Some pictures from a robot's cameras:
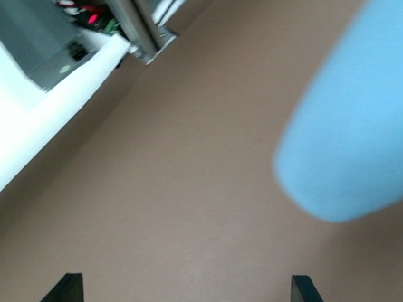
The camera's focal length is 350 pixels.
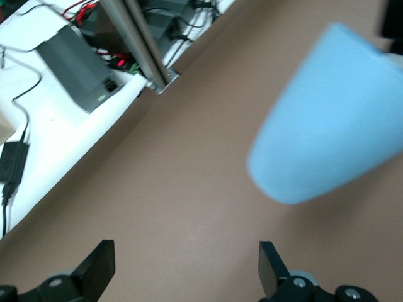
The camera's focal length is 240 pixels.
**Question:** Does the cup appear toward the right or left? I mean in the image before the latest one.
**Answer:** right

